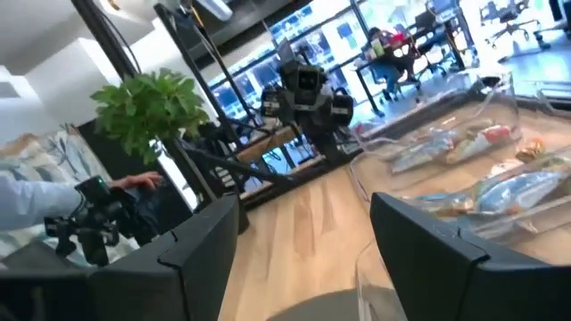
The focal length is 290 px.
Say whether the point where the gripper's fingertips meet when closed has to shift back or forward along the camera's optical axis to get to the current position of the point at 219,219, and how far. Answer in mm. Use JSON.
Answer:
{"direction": "back", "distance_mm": 27}

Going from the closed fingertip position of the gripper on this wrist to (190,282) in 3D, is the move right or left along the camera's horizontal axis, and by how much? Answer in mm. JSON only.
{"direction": "left", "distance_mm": 31}

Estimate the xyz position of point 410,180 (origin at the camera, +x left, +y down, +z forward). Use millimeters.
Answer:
(-224, 37, 515)

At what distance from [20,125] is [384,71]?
4.456 m

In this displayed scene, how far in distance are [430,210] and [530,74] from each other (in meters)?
3.543

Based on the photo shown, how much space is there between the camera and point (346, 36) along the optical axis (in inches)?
169.21

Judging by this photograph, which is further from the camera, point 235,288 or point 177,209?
point 177,209

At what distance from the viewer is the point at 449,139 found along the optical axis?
1.675ft

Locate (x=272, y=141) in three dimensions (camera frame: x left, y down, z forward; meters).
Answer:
(0.074, -0.114, 1.808)

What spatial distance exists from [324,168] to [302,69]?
0.289m

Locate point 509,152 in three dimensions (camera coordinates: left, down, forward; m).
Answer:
(-0.343, -0.010, 0.438)

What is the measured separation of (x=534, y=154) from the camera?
0.367 metres

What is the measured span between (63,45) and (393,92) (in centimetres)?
419.2

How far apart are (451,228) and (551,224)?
0.321 m

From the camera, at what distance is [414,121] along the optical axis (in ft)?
2.451

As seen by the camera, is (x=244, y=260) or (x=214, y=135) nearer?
(x=244, y=260)

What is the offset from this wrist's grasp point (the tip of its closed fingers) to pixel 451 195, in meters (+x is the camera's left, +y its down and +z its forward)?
(-0.189, 0.024, 0.236)

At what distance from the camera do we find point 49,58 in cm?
340.3

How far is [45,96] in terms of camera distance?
349.3 centimetres

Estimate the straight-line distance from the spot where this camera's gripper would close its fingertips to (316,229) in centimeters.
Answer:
44.0

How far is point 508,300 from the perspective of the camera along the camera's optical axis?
0.054 m

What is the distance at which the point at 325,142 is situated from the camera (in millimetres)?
756

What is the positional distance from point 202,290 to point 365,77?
4.457m

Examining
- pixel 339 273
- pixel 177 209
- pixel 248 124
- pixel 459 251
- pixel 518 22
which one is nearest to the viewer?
pixel 459 251

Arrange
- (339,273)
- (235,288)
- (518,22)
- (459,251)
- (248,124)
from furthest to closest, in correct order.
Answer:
(518,22) → (248,124) → (235,288) → (339,273) → (459,251)

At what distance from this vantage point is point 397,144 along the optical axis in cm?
70.0
